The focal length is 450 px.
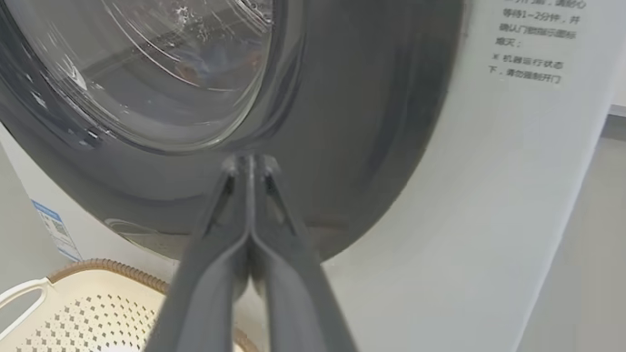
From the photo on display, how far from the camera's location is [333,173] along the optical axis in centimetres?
25.5

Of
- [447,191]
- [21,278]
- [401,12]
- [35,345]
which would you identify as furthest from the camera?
[21,278]

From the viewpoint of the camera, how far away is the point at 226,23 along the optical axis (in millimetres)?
313

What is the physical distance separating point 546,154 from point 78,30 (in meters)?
0.345

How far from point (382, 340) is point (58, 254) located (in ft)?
1.728

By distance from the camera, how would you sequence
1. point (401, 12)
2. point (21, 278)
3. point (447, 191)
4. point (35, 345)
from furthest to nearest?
point (21, 278) → point (35, 345) → point (447, 191) → point (401, 12)

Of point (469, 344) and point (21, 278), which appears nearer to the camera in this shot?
point (469, 344)

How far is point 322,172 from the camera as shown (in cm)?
25.8

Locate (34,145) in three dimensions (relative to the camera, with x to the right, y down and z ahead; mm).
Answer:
(-257, -27, 383)

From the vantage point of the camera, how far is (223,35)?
0.320 m

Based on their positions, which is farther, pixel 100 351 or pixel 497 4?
pixel 100 351

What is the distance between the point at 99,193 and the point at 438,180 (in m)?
0.277

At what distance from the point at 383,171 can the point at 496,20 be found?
84 mm

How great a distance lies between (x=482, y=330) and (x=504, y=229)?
87mm

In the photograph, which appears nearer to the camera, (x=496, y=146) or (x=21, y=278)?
(x=496, y=146)

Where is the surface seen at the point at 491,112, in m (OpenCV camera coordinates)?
(0.085, -0.031, 0.237)

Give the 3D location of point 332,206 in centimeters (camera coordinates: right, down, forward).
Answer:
(1.0, 1.8, 26.8)

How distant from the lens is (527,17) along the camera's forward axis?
209mm

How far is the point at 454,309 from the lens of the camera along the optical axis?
0.319 metres

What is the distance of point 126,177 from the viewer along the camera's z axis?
0.357 metres

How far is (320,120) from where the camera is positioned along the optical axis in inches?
9.51

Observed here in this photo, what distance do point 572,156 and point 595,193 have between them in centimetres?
60.9

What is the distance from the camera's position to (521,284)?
286 millimetres
